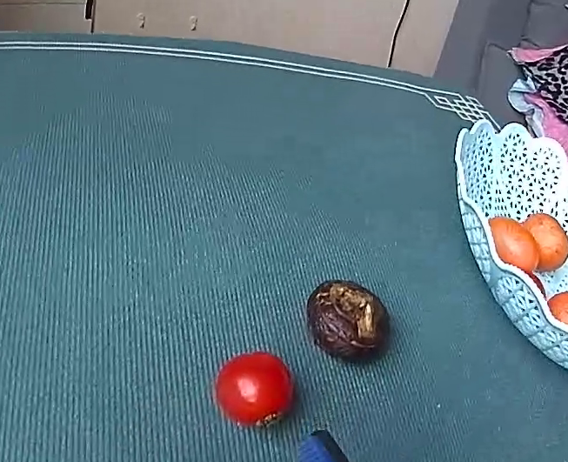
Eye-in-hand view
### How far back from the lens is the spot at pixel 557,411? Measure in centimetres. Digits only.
27

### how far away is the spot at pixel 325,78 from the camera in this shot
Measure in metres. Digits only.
0.48

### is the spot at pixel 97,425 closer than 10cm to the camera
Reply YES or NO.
NO.

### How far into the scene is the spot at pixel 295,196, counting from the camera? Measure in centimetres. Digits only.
32

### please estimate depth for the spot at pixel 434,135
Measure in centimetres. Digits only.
47

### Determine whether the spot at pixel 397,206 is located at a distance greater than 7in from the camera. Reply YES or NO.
YES.

